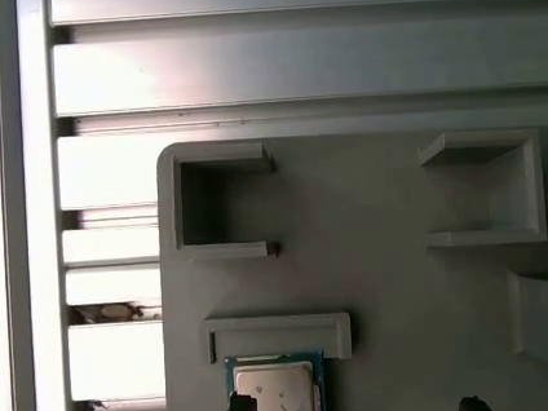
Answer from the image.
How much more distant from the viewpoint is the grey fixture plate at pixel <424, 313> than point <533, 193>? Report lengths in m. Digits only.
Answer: 0.038
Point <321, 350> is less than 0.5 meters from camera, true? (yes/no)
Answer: Yes.
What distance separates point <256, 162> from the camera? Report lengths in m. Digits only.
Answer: 0.183
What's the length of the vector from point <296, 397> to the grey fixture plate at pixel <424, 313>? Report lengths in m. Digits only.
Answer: 0.061
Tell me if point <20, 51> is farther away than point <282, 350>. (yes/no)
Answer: Yes.
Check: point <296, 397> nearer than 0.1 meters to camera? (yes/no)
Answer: No.
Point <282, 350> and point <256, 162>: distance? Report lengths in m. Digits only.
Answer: 0.073
